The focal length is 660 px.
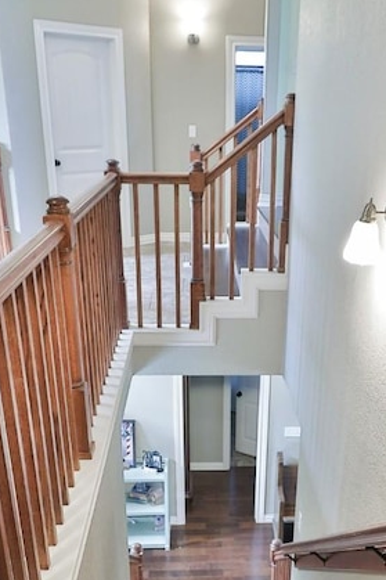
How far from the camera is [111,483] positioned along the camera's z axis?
2.89 m

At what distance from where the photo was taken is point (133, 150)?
6.65 meters

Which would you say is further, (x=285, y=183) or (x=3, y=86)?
(x=3, y=86)

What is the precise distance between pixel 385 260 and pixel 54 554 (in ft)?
4.50

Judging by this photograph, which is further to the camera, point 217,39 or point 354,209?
point 217,39

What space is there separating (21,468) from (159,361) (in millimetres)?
2855

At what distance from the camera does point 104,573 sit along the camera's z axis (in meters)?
2.59

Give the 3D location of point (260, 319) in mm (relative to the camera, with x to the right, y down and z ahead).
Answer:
(459, 211, 4420)

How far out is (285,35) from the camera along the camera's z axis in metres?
5.22

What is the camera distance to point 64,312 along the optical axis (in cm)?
233

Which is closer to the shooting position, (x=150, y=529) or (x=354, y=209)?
(x=354, y=209)

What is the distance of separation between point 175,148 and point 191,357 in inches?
123

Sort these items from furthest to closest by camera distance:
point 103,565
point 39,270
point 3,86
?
1. point 3,86
2. point 103,565
3. point 39,270

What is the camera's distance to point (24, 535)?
1.61 metres

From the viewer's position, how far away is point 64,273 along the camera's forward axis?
2322 millimetres

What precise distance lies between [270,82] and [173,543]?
4.38 metres

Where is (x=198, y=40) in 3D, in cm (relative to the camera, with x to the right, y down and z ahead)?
(8, -229, 678)

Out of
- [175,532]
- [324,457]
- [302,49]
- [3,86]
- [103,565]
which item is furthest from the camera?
[175,532]

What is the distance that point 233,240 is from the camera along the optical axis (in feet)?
13.4

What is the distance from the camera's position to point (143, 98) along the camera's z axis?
6.69 m

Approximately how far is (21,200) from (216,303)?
2.30 m

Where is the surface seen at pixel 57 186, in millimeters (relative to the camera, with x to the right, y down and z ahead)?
(-1184, -866, 6171)

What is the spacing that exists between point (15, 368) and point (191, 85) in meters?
5.68
